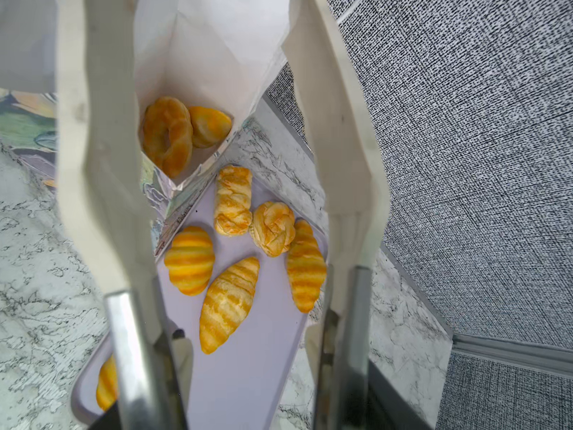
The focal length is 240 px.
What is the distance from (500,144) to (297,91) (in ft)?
1.47

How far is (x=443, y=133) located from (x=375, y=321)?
1.217 ft

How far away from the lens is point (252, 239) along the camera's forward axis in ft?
1.38

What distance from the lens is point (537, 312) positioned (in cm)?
56.2

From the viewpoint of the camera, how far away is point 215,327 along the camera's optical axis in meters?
0.33

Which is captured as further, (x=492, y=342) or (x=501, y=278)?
(x=492, y=342)

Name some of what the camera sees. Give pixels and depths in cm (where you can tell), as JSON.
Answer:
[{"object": "lilac tray", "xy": [244, 372], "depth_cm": 37.0}, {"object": "ring-shaped fake bread", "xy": [167, 135]}, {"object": "roll", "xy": [208, 124], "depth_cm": 31.3}]

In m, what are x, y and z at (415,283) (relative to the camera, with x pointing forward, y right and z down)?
(0.675, 0.331, 0.167)

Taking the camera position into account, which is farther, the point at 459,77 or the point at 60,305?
the point at 459,77

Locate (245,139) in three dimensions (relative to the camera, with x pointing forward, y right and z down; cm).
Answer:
(46.2, -8.2, -13.8)

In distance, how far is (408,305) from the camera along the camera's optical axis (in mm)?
619

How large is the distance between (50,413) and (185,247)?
0.22 meters

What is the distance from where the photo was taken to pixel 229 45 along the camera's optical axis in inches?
10.30

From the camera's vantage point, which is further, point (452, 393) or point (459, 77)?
point (452, 393)

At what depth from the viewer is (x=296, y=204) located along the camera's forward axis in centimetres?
49.7

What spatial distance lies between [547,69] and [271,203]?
388 millimetres

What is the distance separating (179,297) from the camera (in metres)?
0.34

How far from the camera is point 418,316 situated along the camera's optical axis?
633mm
